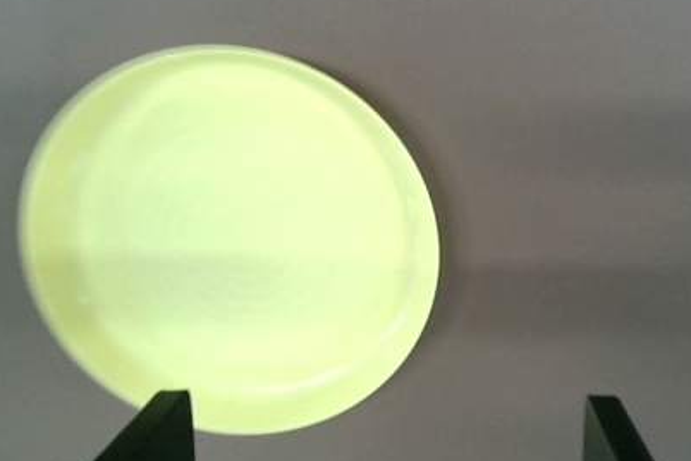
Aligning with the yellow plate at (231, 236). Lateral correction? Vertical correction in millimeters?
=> Left by 84 mm; up by 12 mm.
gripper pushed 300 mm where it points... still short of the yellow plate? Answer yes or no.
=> No.
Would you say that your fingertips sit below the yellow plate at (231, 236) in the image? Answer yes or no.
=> Yes.
